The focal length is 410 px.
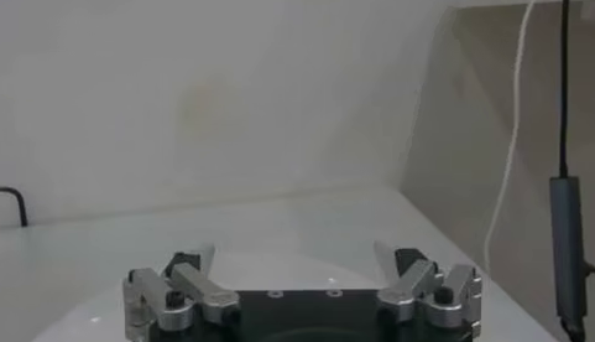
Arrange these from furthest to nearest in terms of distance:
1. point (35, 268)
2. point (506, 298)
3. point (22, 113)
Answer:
point (22, 113), point (35, 268), point (506, 298)

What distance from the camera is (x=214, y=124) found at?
1.807ft

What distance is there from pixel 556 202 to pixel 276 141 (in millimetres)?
336

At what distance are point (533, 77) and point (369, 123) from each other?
0.249 metres

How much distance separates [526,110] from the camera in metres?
0.620

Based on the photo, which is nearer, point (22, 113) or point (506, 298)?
point (506, 298)

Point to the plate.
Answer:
[63,327]

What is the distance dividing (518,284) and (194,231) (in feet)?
1.840

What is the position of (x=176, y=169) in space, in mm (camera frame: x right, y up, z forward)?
(-170, 3, 560)

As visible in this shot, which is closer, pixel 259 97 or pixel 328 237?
pixel 328 237

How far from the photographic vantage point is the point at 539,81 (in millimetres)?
603

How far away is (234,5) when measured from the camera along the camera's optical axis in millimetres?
508

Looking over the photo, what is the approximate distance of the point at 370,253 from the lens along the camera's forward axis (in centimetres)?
45.3

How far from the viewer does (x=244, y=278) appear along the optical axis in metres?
0.397

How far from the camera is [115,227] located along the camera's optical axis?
52.9 centimetres

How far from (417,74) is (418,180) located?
0.159 metres

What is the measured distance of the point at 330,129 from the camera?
0.584 metres

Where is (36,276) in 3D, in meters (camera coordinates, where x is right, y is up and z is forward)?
(-0.285, -0.115, 0.430)
